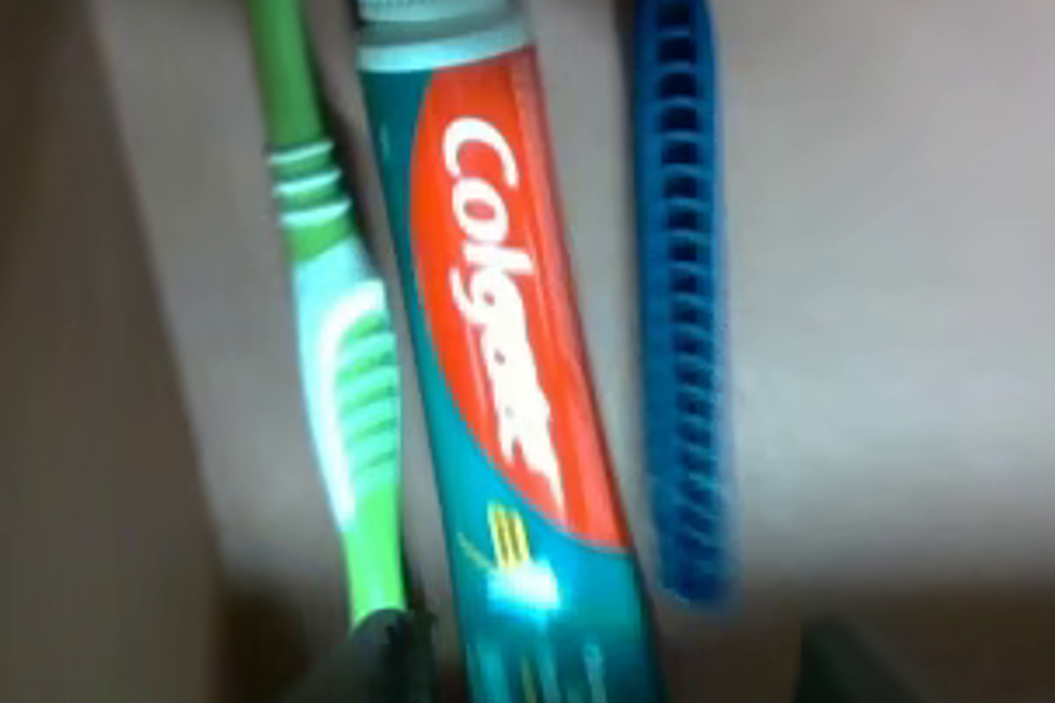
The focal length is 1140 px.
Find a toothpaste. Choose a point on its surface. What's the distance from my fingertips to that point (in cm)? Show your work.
Where the fingertips would meet: pixel (574, 670), depth: about 9.5 cm
Toothpaste: pixel (551, 603), depth: about 16.6 cm
Ahead = object depth - fingertip depth = 16.6 - 9.5 = 7.1 cm
Right of the fingertips: about -0.4 cm
Down from the fingertips: about 1.5 cm
Straight-line distance = sqrt(ahead^2 + right^2 + down^2) = sqrt(7.1^2 + (-0.4)^2 + 1.5^2) = 7.3 cm
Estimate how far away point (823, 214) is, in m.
0.16
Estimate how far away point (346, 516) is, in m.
0.16
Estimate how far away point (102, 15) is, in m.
0.14
